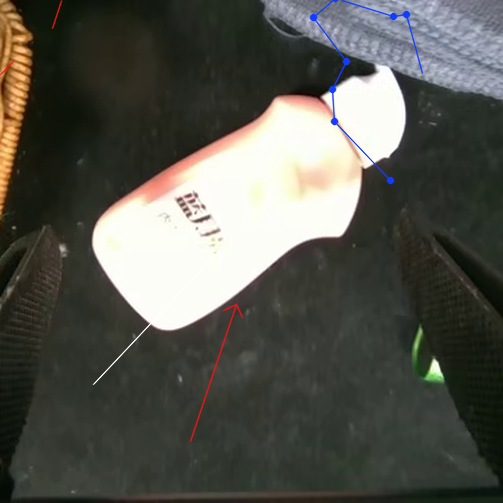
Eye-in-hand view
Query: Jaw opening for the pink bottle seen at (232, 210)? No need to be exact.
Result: approximately 5cm
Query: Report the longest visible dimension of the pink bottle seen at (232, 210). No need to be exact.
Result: approximately 11cm
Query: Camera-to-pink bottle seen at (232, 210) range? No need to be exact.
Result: approximately 15cm
